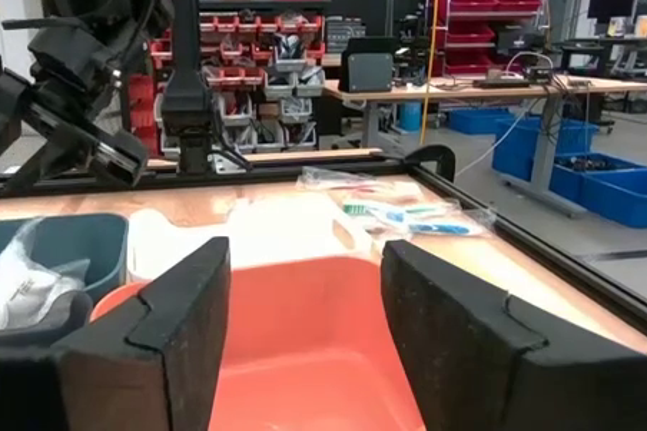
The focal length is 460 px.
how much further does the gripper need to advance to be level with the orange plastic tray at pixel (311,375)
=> 0.188 m or so.
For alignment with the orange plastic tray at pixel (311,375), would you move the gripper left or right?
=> For the orange plastic tray at pixel (311,375), it's right.
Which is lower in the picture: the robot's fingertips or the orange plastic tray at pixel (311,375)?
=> In the picture, the orange plastic tray at pixel (311,375) appears lower than the robot's fingertips.
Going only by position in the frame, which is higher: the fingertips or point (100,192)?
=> In the frame, point (100,192) appears higher than the fingertips.
